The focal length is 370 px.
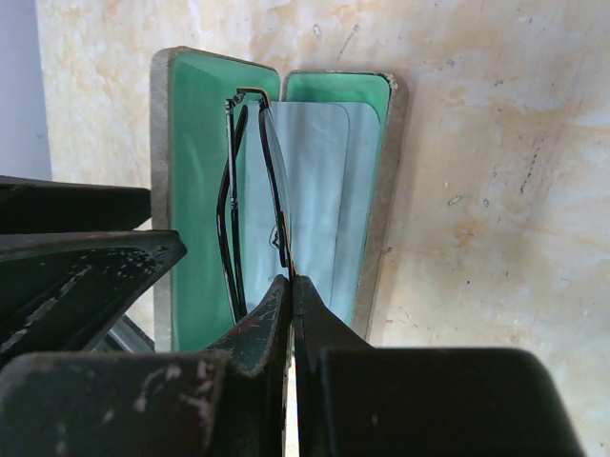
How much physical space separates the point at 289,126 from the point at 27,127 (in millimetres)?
543

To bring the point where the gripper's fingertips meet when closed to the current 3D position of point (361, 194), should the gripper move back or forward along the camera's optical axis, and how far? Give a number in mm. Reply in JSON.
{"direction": "forward", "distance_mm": 42}

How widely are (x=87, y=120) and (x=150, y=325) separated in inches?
9.59

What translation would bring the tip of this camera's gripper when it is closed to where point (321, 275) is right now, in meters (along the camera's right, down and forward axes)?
(0.013, 0.005, 0.068)

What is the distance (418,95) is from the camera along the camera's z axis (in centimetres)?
16.6

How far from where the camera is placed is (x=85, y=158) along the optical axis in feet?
1.464

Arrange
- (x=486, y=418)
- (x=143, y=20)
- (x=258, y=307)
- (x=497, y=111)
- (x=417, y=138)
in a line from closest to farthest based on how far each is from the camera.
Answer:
(x=486, y=418)
(x=258, y=307)
(x=497, y=111)
(x=417, y=138)
(x=143, y=20)

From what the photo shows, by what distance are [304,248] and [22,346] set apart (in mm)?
138

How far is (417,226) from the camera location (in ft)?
0.580

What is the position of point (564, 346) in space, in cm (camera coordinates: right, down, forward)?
(10.1, 4.5, 14.4)

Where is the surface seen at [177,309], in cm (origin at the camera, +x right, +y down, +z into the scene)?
(-6.3, 3.9, 18.3)

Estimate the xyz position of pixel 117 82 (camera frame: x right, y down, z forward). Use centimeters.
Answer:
(-18.1, -14.5, 35.8)

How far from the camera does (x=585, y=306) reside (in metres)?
0.137

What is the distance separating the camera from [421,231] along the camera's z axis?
17.6cm

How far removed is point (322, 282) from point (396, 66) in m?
0.120

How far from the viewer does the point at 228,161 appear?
0.468 ft

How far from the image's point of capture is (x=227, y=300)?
0.706 ft

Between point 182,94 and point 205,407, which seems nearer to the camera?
point 205,407

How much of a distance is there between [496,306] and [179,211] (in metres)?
0.145

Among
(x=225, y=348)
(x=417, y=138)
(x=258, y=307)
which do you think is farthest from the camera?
(x=417, y=138)

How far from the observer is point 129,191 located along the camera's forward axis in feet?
0.599

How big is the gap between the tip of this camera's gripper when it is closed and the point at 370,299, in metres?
0.066

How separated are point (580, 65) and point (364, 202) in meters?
0.100

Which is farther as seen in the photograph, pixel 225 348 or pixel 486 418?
pixel 225 348

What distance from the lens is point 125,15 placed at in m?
0.329

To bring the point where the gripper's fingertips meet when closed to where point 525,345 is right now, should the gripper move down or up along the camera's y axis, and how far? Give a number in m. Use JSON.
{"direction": "down", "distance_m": 0.027}

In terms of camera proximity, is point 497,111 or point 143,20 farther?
point 143,20
